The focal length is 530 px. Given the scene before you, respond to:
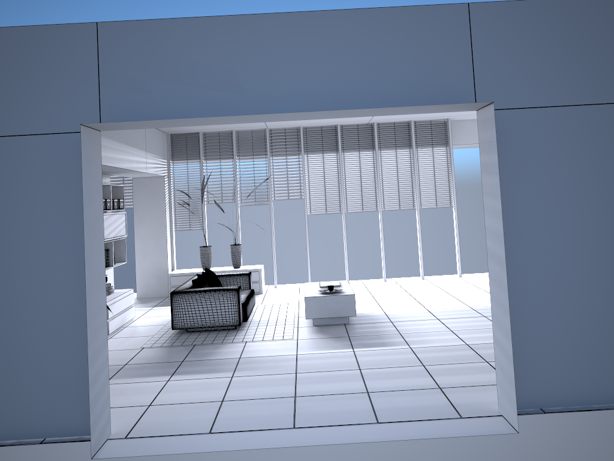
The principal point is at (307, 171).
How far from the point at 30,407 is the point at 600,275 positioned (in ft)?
14.1

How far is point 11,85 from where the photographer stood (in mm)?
3980

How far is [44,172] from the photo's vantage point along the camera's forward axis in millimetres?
3948

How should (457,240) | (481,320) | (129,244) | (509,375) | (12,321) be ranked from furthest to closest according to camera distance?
(129,244)
(457,240)
(481,320)
(12,321)
(509,375)

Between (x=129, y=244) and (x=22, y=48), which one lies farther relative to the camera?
(x=129, y=244)

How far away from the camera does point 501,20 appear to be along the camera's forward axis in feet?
13.3

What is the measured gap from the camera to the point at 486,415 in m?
3.82

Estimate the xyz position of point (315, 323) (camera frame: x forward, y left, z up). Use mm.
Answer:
(6839, -105, -1967)

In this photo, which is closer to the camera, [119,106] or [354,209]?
[119,106]

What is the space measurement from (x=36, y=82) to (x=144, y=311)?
17.4 ft

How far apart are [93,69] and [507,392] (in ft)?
12.5

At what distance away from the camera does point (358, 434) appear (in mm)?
3623

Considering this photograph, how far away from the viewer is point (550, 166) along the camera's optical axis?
3980mm

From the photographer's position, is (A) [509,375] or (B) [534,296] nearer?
(A) [509,375]

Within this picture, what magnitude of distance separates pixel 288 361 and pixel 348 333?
1205 millimetres

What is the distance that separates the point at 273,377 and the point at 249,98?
8.63 feet

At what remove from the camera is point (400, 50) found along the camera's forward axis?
402 cm

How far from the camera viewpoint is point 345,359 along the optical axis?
534 cm

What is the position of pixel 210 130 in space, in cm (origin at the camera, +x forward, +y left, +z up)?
(1010, 185, 78)

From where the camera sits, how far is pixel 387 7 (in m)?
4.04

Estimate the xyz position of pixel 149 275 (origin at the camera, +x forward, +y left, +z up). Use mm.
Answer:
(9765, 2908, -1911)

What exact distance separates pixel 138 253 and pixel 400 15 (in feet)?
24.3

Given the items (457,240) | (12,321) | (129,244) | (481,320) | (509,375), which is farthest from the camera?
(129,244)
